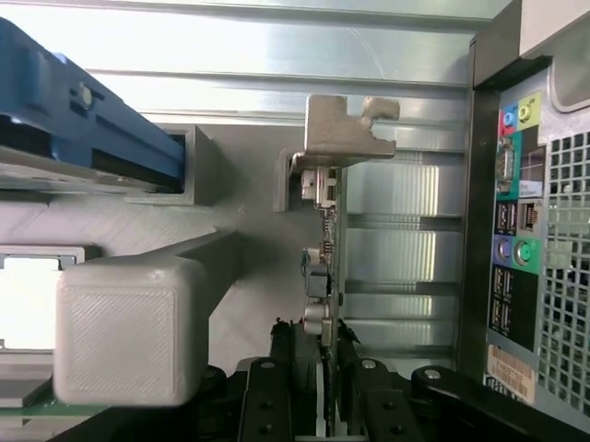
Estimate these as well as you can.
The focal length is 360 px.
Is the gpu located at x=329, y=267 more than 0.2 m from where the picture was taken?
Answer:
no
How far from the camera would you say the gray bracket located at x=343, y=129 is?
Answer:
0.100 m
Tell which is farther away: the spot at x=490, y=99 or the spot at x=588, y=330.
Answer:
the spot at x=490, y=99
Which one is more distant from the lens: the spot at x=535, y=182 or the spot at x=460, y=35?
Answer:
the spot at x=460, y=35
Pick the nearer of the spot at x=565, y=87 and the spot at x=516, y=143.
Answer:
the spot at x=565, y=87
